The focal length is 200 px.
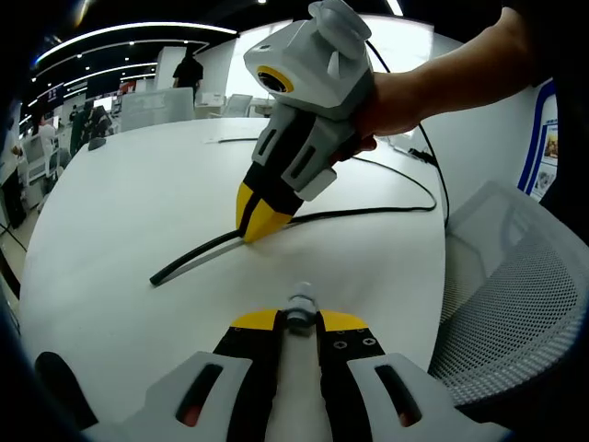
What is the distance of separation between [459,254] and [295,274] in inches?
11.50

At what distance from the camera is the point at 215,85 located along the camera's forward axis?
12.987 feet

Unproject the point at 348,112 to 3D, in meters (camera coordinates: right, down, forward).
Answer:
(0.034, -0.075, 0.113)

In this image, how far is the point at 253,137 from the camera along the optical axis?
0.588m

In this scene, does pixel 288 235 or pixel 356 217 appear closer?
pixel 288 235

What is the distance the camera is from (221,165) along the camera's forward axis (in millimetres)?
332

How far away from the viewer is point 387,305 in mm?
146

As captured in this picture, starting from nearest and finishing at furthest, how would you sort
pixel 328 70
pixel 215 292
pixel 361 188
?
1. pixel 328 70
2. pixel 215 292
3. pixel 361 188

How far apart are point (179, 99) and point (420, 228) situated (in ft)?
4.115

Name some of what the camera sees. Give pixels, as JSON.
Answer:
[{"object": "cable gland", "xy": [299, 302]}]

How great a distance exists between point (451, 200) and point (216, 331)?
2731mm

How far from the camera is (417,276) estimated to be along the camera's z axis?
18.2 cm

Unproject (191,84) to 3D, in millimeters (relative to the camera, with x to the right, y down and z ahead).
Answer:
(-1674, -2201, 2153)

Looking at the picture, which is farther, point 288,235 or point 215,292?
point 288,235

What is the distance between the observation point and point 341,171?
0.435m

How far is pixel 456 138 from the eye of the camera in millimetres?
1614

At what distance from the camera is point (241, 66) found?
3.291m

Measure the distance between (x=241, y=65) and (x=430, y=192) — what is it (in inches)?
190.44
